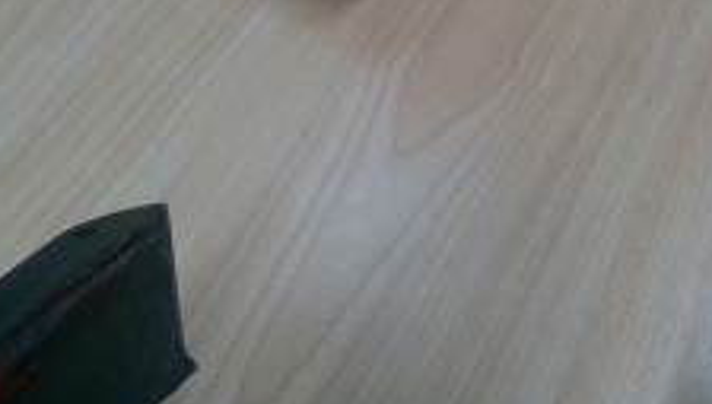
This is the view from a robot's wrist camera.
Tell me which of point column 475, row 170 and point column 4, row 42 is more distant from the lens.
1. point column 475, row 170
2. point column 4, row 42
2
Could you tell me how far apart point column 379, row 361 and point column 255, row 17 really are?
1. 198 mm
2. 97 mm
3. 283 mm
4. 139 mm
2
What's the depth of point column 379, row 361 in this frame?
1. 65 mm
2. 121 mm
3. 224 mm
4. 416 mm
2
Next, the distance between point column 710, row 141 and point column 475, row 170.
1. 14 mm
2. 49 mm
3. 26 mm
2
What's the z-distance of point column 522, row 90 from the camera?
1. 15 mm
2. 149 mm
3. 70 mm
4. 33 mm
2
What's the range from the camera to point column 328, row 345?
1. 124 mm
2. 75 mm
1
